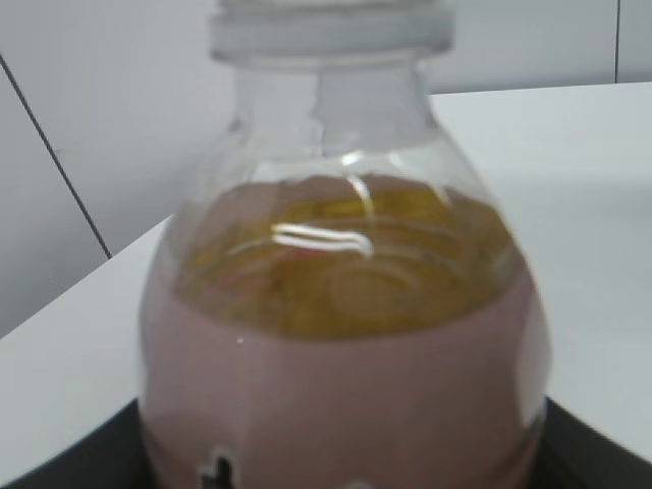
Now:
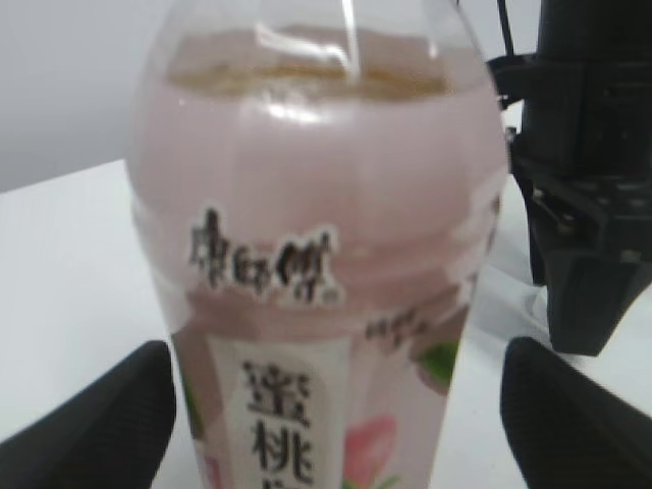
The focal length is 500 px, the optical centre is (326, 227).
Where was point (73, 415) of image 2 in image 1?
on the gripper
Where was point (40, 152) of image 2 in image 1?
out of view
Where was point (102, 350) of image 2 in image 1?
out of view
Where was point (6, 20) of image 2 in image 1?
out of view
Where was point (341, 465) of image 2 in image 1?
out of view
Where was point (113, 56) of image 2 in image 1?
out of view
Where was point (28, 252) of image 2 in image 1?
out of view
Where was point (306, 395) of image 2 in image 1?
out of view
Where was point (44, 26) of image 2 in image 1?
out of view
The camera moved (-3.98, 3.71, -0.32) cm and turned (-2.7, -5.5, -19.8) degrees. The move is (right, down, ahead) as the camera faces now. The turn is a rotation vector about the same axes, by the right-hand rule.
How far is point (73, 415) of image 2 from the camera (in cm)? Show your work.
Match in image 1: it moves with the camera, so can't triangulate
Depth ≈ 8.6 cm
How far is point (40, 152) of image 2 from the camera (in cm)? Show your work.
Match in image 1: out of view, so can't triangulate
Depth ≈ 50.9 cm
